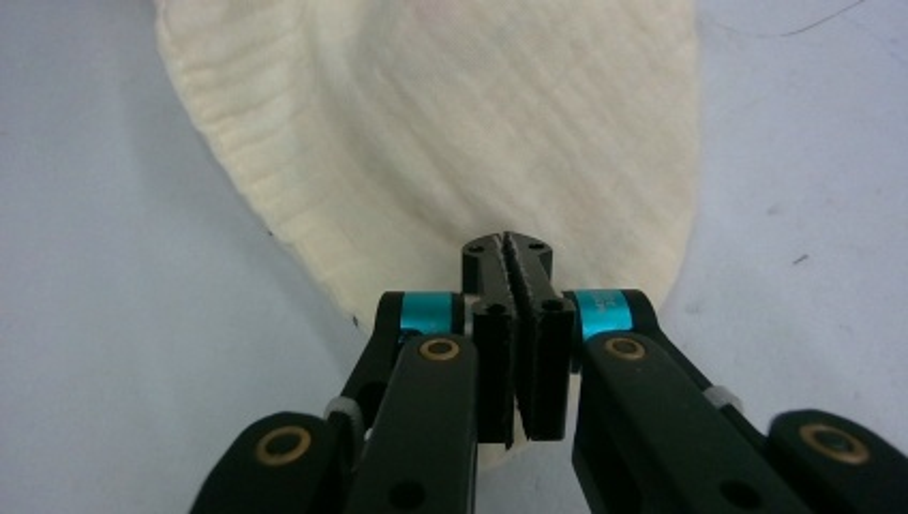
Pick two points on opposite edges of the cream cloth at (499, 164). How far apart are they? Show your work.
Actual size: about 13.4 cm
Edges: (223, 164), (697, 164)
Apparent size = 697 - 223 = 474 px
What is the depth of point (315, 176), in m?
0.120
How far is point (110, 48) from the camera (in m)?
0.165
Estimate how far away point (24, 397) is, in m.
0.119
